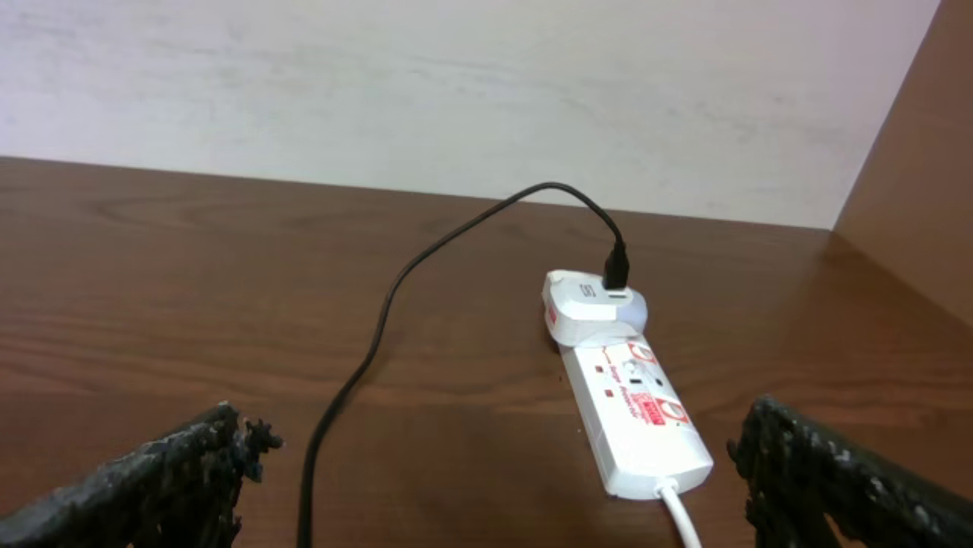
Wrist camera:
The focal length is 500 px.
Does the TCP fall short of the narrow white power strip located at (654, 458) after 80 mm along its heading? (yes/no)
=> yes
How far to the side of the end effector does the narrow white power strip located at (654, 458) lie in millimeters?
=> It comes to 95 mm right.
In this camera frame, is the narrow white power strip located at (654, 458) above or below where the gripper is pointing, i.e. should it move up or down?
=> It has to go down to point at the narrow white power strip located at (654, 458).
